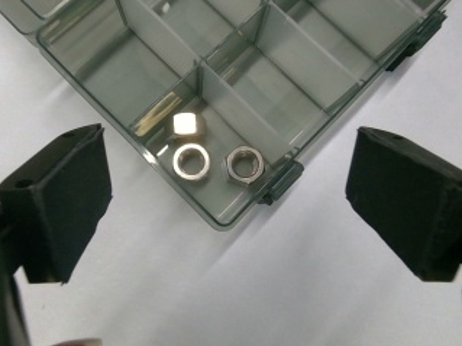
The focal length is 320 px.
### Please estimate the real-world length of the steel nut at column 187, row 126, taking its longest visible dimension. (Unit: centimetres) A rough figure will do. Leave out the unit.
2

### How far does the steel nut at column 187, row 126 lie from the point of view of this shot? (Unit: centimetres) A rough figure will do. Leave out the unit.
17

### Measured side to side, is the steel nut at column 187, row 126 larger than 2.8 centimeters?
No.

